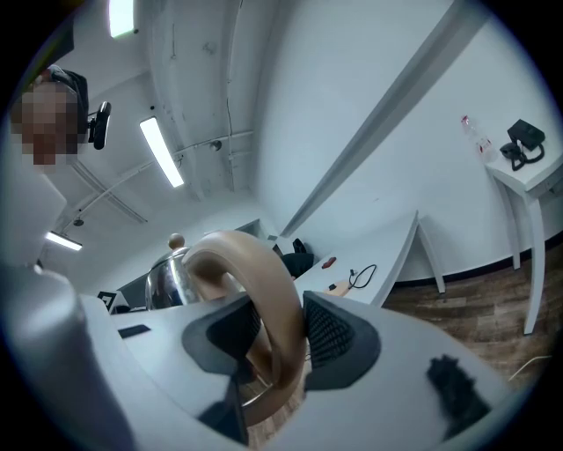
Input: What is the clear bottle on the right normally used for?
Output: Holding drinks
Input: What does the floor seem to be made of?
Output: The floor seems to be made of wood or wood-look planks.
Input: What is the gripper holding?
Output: The gripper is holding a curved beige handle.
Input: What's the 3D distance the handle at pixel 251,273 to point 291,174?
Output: 1.75 meters
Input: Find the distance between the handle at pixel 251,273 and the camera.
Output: 0.08 meters
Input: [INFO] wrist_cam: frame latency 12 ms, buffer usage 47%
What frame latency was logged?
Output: The logged frame latency was 12 ms.
